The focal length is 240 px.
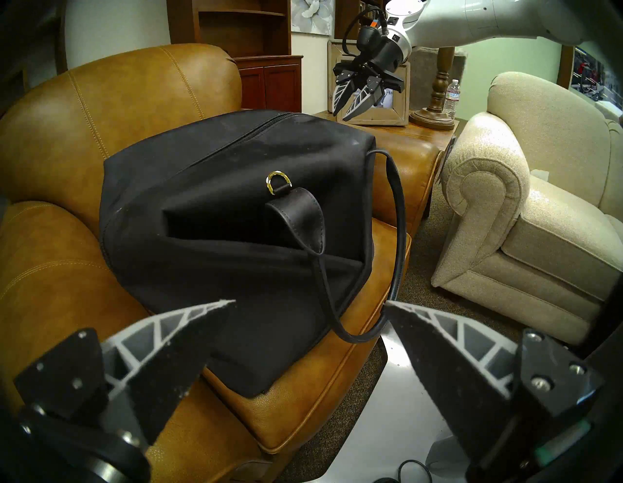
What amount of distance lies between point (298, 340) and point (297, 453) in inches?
20.92

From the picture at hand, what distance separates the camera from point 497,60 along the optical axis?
2129 mm

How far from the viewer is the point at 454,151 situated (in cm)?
70.9

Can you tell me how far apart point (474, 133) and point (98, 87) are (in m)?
1.12

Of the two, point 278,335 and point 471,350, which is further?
point 278,335

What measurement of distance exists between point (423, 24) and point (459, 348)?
0.55m

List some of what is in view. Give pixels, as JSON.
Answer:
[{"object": "small metal D-ring", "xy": [277, 182]}]

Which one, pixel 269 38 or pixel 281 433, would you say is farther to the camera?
pixel 269 38

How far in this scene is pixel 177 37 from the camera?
3.967ft

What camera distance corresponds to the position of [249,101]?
1535 millimetres

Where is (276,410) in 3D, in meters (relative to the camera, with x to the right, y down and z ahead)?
(-0.045, 0.228, 0.294)

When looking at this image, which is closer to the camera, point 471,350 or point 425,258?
point 471,350

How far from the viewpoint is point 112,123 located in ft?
1.55

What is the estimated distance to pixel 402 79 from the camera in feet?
1.23

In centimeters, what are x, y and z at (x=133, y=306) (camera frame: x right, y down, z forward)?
(-23.2, 8.8, 28.3)

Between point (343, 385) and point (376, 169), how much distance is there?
480 millimetres

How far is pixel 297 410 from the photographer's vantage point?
0.30 m

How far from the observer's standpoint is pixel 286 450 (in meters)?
0.28
